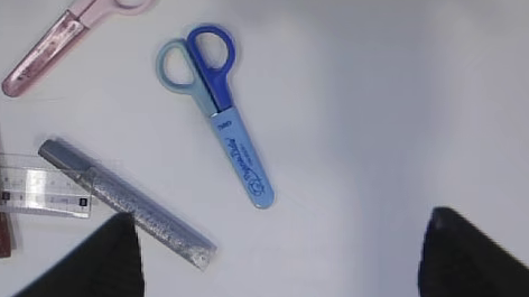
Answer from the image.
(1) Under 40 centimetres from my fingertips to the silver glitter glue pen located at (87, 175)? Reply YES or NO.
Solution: YES
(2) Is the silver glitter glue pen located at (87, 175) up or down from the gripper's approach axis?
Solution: down
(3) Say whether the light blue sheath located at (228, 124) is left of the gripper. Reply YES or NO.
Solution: YES
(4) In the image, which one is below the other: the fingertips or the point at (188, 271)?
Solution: the point at (188, 271)
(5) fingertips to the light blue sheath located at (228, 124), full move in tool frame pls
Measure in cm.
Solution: left 2.8 centimetres, then down 8.0 centimetres, then forward 21.6 centimetres
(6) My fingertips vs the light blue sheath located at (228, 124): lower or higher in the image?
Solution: lower
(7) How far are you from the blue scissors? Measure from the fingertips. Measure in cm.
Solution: 23.8 centimetres
